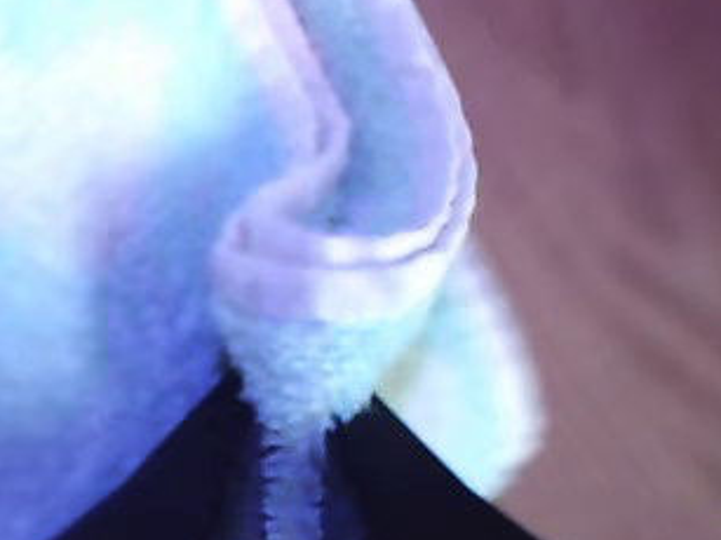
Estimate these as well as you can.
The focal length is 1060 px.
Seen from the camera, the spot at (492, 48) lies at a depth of 219mm.
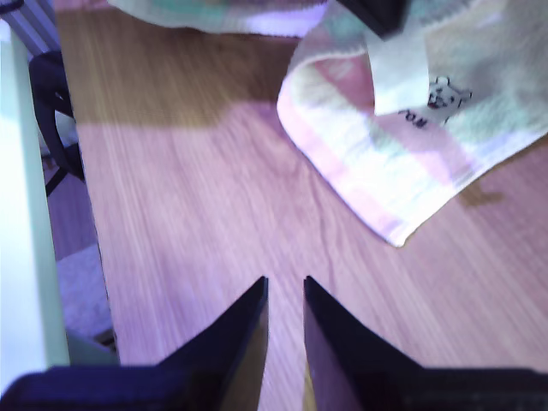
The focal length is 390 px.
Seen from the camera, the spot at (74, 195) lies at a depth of 1198mm.
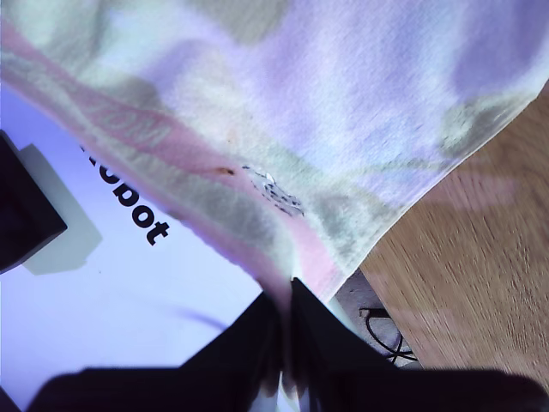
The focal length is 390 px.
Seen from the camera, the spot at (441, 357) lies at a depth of 240mm.
